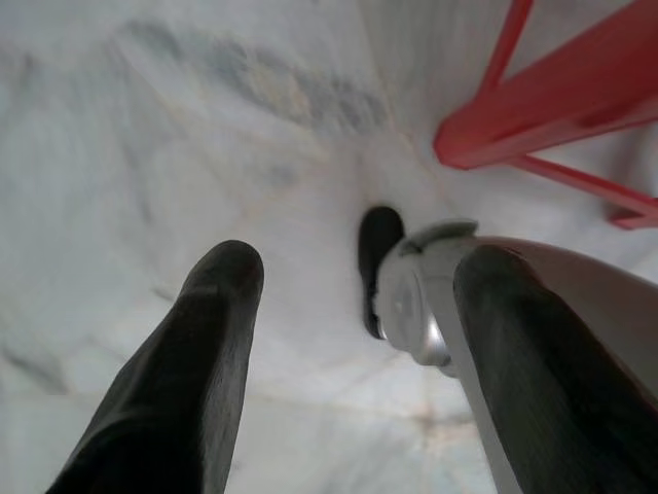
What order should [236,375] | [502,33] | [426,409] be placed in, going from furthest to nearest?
[426,409] → [502,33] → [236,375]

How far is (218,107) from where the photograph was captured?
585mm

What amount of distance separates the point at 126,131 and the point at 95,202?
0.111 metres

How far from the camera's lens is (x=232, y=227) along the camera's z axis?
60.5 centimetres

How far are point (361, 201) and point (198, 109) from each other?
0.263 m

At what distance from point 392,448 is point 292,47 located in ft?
2.020

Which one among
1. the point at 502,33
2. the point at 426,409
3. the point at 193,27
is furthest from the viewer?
the point at 426,409

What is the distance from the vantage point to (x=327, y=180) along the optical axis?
603 mm

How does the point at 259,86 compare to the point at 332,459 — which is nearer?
the point at 259,86

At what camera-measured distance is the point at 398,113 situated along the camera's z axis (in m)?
0.599

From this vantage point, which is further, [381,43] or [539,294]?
[381,43]

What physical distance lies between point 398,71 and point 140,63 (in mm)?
360

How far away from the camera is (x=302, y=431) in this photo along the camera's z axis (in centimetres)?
64.3

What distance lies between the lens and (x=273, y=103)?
588mm

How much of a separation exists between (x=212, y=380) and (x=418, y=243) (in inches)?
11.29

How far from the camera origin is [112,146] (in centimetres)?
58.5

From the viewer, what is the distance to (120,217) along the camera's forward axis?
598 mm

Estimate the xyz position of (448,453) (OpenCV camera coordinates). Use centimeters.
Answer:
(18.5, 32.6, 66.1)

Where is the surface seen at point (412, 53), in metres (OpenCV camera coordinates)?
(0.115, -0.276, 0.591)

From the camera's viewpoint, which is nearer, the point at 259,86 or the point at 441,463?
the point at 259,86

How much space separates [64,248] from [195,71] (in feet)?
1.035

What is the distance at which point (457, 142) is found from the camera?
0.532 m

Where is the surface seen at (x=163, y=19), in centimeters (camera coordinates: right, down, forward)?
(-23.0, -31.4, 56.9)
